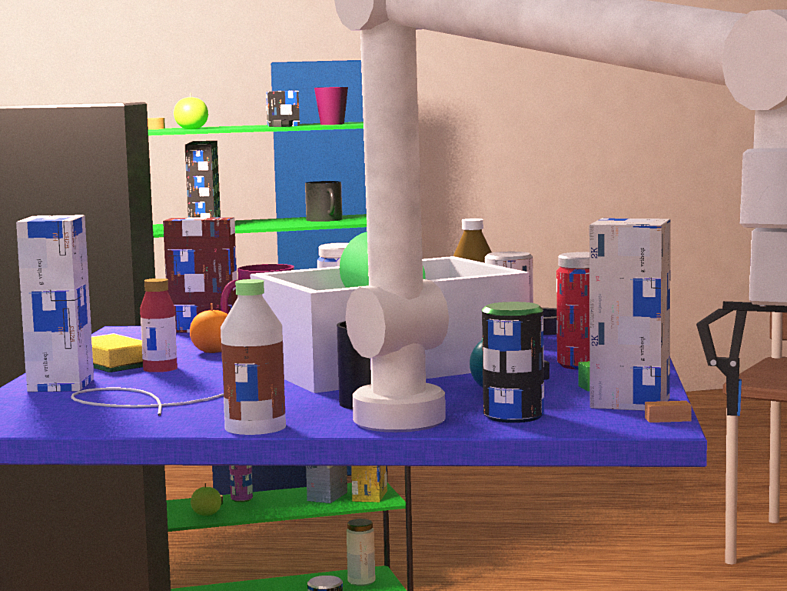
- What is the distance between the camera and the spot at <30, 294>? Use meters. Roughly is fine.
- about 1.8 meters
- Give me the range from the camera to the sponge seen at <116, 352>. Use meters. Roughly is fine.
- about 1.9 meters
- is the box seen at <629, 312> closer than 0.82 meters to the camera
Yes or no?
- no
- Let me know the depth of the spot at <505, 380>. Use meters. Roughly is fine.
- about 1.6 meters
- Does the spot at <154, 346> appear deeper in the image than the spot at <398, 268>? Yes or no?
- yes
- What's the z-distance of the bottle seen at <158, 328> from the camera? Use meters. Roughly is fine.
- about 1.9 meters
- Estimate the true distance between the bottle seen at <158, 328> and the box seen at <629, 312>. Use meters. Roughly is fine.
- about 0.6 meters
